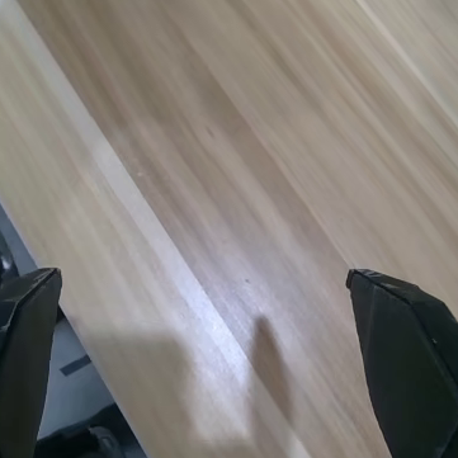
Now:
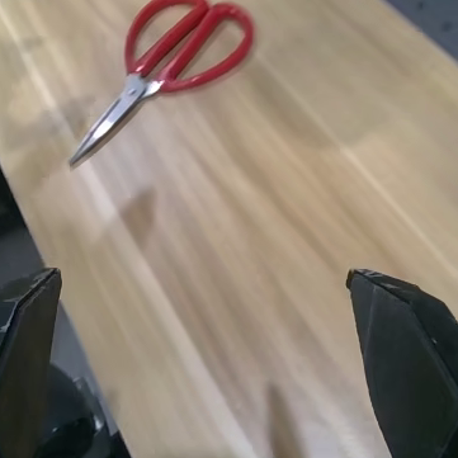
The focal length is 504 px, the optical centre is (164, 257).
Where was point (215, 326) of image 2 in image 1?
[119, 90]
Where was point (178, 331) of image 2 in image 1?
[76, 97]
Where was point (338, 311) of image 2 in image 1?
[258, 70]
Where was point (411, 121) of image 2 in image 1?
out of view
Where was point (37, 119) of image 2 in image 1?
out of view
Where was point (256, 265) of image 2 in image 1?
[167, 21]
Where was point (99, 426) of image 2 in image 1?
[6, 266]
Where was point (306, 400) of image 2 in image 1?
[222, 164]
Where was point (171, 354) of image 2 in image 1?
[69, 123]
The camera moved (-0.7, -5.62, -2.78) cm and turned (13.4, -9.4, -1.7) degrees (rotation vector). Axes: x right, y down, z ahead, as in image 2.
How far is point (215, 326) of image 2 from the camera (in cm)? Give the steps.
Same point in image 1: (119, 90)
Lens distortion: small
Corrected for the turn = (119, 90) rotated by (-13.4, 9.4, 1.7) degrees = (205, 214)
Parallax in y = 214 - 326 = -112 px
Pixels from centre = 214 - 257 = -43 px
Depth = (focal length × move down - pixels from centre × move ahead) / parallax = (504 × (-5.62) - (-43) × (-2.78)) / (-112) = (-2832.48 - 119.54) / (-112) = -2952.02 / (-112) = 26.4 cm
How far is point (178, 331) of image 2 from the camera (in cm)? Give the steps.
Same point in image 1: (76, 97)
Lens distortion: small
Corrected for the turn = (76, 97) rotated by (-13.4, 9.4, 1.7) degrees = (165, 220)
Parallax in y = 220 - 331 = -111 px
Pixels from centre = 220 - 257 = -37 px
Depth = (focal length × move down - pixels from centre × move ahead) / parallax = (504 × (-5.62) - (-37) × (-2.78)) / (-111) = (-2832.48 - 102.86) / (-111) = -2935.34 / (-111) = 26.4 cm
